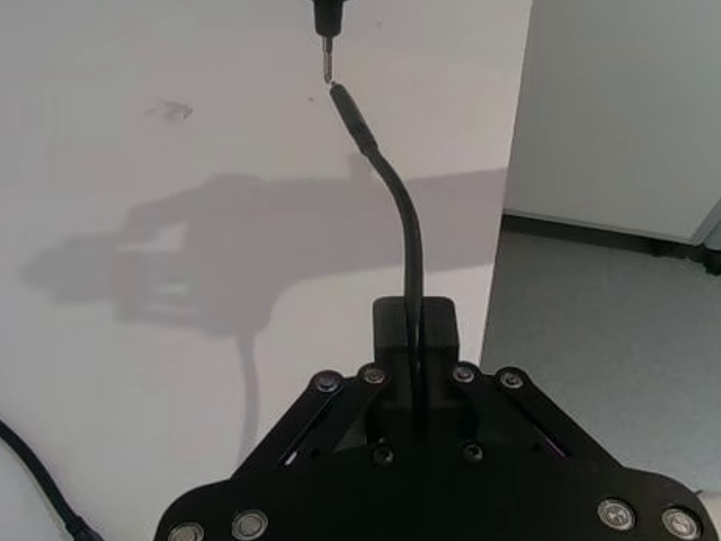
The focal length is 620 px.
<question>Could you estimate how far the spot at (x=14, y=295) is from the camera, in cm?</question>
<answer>31.1 centimeters.</answer>
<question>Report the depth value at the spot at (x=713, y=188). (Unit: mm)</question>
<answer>1134 millimeters.</answer>
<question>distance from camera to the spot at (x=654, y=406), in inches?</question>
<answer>45.0 inches.</answer>
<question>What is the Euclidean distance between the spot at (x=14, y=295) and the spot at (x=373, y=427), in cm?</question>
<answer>23.7 centimeters.</answer>
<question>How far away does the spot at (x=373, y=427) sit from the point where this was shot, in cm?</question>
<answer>15.0 centimeters.</answer>
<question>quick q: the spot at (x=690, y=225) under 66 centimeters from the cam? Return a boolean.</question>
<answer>False</answer>
